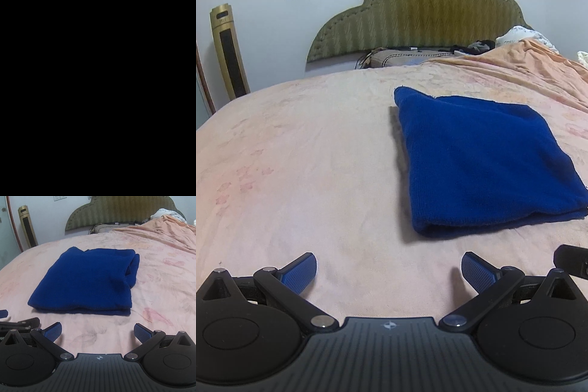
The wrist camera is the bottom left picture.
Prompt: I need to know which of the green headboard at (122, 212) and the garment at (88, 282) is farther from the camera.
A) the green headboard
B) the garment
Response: A)

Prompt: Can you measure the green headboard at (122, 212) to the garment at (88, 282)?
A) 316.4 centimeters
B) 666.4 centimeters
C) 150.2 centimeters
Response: C)

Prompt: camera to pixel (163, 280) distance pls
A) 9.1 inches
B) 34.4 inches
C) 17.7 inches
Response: A)

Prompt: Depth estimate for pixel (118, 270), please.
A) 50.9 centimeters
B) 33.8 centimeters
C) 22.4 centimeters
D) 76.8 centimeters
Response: C)

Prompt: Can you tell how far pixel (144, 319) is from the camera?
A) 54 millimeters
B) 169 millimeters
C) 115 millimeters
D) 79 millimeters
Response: B)

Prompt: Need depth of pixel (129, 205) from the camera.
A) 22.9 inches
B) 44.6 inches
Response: B)

